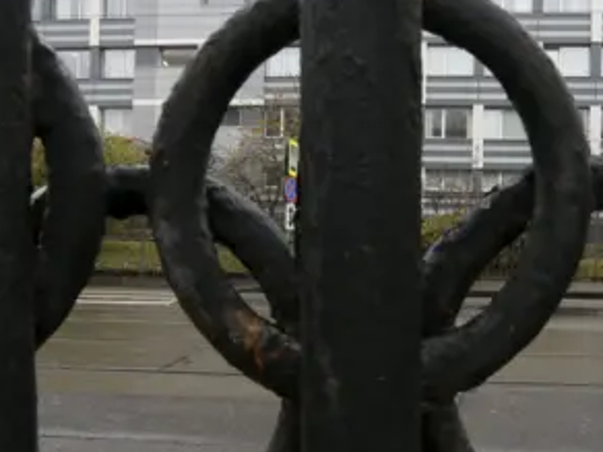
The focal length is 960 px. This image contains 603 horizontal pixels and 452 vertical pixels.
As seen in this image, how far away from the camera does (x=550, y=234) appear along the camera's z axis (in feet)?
3.91

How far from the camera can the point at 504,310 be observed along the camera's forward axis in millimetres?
1185

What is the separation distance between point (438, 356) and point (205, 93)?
45cm

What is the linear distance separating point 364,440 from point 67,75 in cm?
61

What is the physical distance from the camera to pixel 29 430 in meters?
1.20

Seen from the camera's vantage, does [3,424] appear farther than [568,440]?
No

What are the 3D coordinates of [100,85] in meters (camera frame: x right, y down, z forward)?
(-11.18, -7.85, 54.89)

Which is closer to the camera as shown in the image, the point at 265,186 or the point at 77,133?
the point at 77,133

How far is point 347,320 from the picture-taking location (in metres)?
1.05

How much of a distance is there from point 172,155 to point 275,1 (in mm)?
241

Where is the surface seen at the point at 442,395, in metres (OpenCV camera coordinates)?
(0.17, 0.20, 1.15)

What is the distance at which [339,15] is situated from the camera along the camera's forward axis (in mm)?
1049

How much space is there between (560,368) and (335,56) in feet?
32.2

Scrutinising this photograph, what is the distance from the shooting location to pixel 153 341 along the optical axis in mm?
12643

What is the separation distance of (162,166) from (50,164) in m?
0.15

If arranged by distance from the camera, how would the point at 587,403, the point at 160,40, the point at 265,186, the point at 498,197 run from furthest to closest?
the point at 160,40, the point at 265,186, the point at 587,403, the point at 498,197

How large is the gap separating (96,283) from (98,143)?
22827 millimetres

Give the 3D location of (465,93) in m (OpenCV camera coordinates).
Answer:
(8.39, -6.75, 48.60)

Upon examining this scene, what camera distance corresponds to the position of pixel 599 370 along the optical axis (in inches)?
402

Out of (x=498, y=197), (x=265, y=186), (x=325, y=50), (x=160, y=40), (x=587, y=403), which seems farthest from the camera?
(x=160, y=40)

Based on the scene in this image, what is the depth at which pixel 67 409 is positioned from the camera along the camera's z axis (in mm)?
8053

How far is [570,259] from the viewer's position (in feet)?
3.89

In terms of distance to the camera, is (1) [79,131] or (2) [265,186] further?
(2) [265,186]
